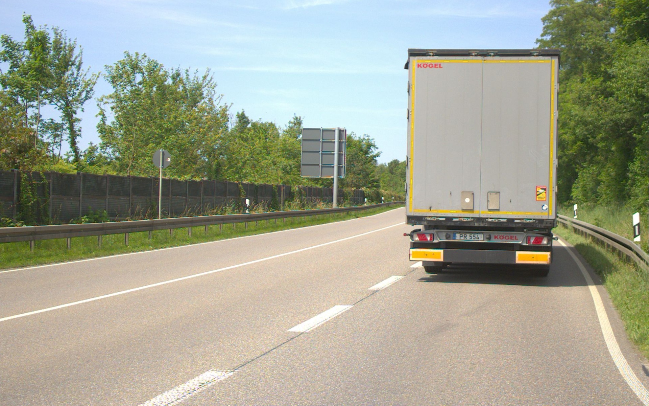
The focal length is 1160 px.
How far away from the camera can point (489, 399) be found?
882cm

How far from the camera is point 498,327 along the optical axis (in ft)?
44.9

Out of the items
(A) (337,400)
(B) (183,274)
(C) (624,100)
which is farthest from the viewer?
(C) (624,100)

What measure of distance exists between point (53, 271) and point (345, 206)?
55.2 metres

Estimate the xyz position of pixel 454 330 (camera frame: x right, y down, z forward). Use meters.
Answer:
(1.49, 1.48, 13.06)

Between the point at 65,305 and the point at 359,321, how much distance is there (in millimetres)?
4398

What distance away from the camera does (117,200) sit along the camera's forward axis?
33300 mm

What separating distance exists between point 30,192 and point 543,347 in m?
18.0

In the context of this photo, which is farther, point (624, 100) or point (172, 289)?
point (624, 100)

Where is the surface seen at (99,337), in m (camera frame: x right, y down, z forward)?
(-2.34, 1.45, 12.19)

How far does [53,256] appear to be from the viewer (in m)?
25.1

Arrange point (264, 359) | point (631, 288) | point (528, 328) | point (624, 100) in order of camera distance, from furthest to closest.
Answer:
1. point (624, 100)
2. point (631, 288)
3. point (528, 328)
4. point (264, 359)

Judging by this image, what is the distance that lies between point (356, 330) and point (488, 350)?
1923 mm

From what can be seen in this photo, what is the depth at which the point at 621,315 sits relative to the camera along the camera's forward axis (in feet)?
51.0

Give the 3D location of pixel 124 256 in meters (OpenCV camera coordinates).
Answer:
(-4.75, 1.37, 27.82)

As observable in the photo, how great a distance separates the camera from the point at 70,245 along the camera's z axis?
88.1 ft

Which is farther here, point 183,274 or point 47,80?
point 47,80

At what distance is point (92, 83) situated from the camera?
50.5 metres

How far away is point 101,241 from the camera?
2891 centimetres

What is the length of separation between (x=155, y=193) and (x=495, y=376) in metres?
27.6

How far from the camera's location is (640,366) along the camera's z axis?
10820 mm

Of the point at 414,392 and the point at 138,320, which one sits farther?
the point at 138,320

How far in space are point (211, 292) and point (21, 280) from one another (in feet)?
13.3
